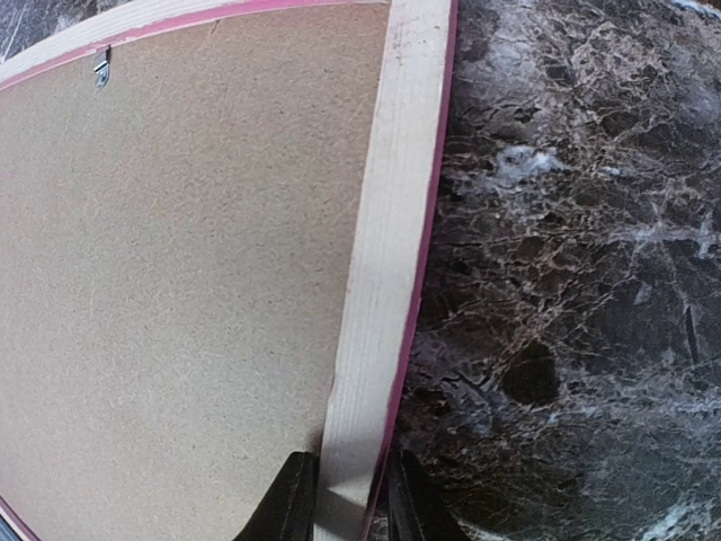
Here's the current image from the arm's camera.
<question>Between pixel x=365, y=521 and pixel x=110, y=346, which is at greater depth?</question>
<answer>Pixel x=110, y=346</answer>
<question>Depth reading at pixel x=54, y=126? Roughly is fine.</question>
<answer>13 cm</answer>
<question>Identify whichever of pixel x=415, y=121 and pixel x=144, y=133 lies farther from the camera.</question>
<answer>Pixel x=144, y=133</answer>
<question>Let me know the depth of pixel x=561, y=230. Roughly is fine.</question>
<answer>9 cm</answer>
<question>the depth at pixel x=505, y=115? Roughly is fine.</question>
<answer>9 cm</answer>
